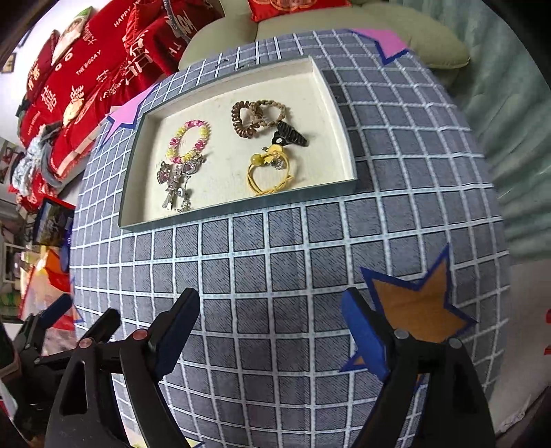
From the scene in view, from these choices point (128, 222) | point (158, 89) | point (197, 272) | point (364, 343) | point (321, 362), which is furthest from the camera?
point (158, 89)

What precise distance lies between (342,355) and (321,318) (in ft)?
0.146

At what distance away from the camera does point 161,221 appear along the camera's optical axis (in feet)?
0.717

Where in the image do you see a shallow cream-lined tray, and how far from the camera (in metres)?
(152, 206), 0.258 metres

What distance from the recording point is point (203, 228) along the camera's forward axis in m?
0.231

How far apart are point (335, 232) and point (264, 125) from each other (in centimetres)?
13.4

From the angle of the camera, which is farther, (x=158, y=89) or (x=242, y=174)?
(x=158, y=89)

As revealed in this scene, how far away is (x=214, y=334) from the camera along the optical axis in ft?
0.672

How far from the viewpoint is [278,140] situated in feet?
0.737

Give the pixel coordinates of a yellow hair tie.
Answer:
(267, 175)

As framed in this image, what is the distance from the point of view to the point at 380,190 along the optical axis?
0.621 ft

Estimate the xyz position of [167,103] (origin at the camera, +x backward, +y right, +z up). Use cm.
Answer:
(-26.6, -16.7, 21.3)

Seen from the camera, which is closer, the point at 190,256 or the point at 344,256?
the point at 344,256

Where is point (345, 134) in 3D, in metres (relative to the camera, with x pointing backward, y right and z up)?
(-0.177, 0.072, 0.095)

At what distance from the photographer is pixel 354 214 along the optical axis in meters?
0.192

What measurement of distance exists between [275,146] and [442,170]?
0.640 ft

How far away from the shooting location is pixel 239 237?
8.58 inches

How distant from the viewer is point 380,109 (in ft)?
0.673

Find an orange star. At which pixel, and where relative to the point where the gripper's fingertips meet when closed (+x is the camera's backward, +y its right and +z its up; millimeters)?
[417, 309], offset (-29, 140, -35)

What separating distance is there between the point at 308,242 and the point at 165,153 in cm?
24.1

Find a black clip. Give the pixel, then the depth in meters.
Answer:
[290,135], 0.203 meters
